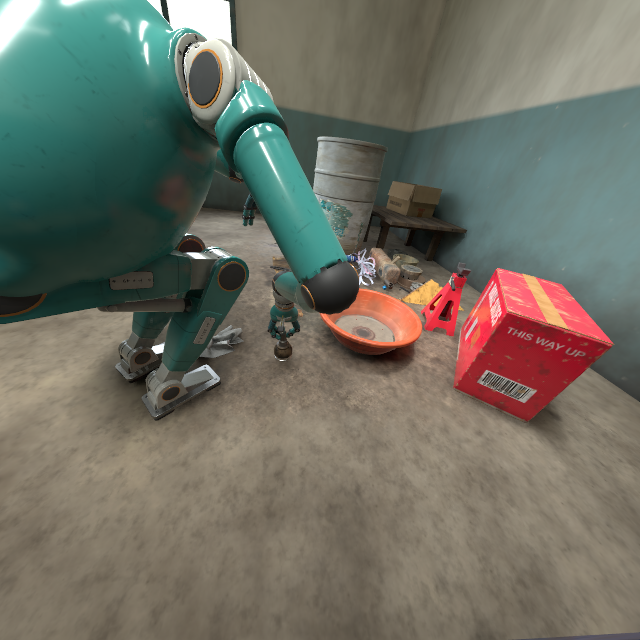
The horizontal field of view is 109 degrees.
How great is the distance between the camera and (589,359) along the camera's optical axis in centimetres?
62.3

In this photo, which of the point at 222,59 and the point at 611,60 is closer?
the point at 222,59

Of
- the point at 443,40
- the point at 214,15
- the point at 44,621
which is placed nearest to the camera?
the point at 44,621

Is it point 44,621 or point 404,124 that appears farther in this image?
point 404,124

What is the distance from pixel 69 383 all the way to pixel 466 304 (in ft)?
6.396

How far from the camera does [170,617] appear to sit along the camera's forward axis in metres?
0.377

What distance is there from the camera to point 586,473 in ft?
2.195

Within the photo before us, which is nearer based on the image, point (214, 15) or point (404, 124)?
point (214, 15)

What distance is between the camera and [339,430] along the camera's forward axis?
0.681m

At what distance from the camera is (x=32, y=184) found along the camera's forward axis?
0.276 m

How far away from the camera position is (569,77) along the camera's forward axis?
1220mm

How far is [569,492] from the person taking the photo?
619 mm

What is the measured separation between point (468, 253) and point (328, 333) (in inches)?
59.73

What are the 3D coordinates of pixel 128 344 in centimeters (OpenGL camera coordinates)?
(-60.1, -7.7, -71.6)

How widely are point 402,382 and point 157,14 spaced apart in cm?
104.6

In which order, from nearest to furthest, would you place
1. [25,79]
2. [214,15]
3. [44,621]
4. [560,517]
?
[25,79], [44,621], [560,517], [214,15]

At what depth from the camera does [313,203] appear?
0.331 metres

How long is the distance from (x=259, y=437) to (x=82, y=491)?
37.5 cm

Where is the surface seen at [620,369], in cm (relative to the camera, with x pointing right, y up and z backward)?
(132.6, -21.8, -100.7)

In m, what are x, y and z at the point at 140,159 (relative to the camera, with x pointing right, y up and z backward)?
(-0.265, 0.237, -0.337)

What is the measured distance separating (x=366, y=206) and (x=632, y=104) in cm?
125.9

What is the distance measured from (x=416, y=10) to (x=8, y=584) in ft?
13.581

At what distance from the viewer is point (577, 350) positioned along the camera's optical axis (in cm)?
62.8
